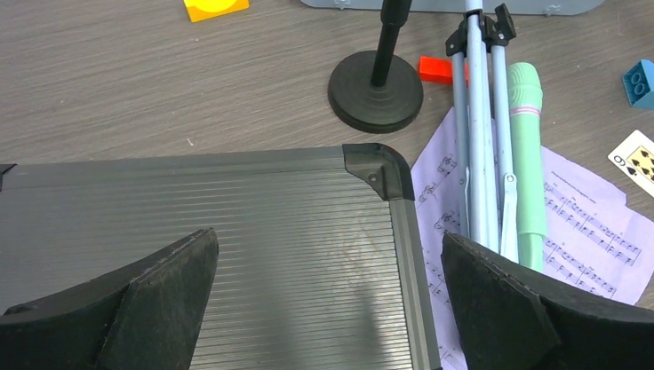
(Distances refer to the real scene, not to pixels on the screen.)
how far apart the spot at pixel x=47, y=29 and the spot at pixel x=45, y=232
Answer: roughly 34.3 centimeters
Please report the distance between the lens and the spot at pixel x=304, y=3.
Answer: 50.4 centimeters or so.
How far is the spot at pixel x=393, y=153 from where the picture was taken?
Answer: I'd say 28.5 centimeters.
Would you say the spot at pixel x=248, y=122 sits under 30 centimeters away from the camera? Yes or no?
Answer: no
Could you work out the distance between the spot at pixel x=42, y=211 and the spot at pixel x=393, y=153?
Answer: Around 24.5 centimeters.
